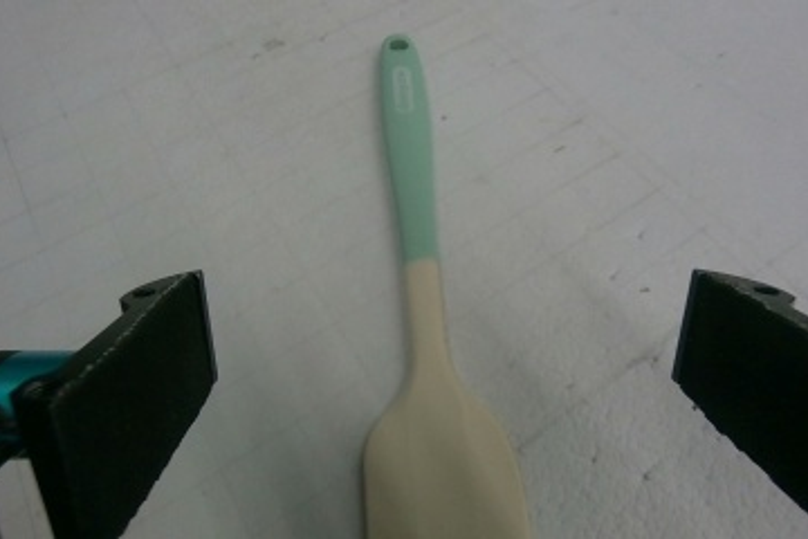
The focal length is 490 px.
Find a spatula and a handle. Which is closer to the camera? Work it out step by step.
Spatula: pixel (441, 472), depth ≈ 12.9 cm
Handle: pixel (405, 106), depth ≈ 18.9 cm
Comparison: 12.9 < 18.9
Closer to the camera: spatula
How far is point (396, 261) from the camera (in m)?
0.160
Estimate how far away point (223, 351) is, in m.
0.147
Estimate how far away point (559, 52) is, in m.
0.202
